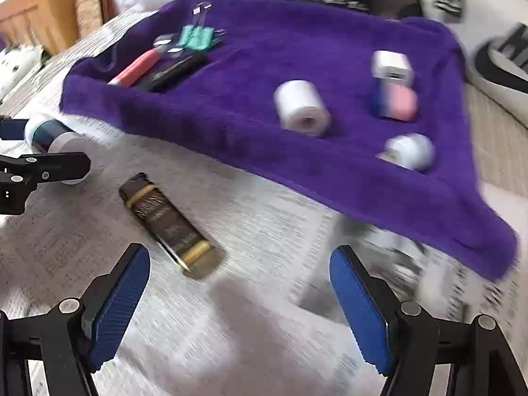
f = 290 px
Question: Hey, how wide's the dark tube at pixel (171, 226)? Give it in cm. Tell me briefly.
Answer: To grasp the dark tube at pixel (171, 226), the gripper must open about 2.2 cm.

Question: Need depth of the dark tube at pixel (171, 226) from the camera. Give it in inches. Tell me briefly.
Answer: The estimated depth of the dark tube at pixel (171, 226) from the camera is 6.2 in.

